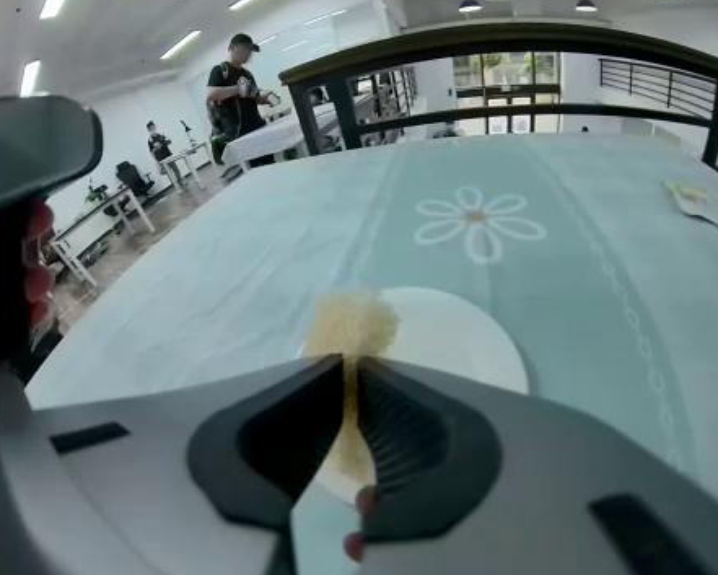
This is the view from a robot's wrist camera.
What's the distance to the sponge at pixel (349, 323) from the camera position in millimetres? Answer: 122
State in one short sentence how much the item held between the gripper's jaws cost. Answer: I can't tell its cost from the photo.
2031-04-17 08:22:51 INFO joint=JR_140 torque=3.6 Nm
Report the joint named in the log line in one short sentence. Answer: The joint named is JR_140.
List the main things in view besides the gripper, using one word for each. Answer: Plate, tablecloth, railing, people, chair, lights
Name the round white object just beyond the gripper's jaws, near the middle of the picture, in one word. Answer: Plate
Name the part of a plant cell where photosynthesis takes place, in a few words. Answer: In the chloroplasts
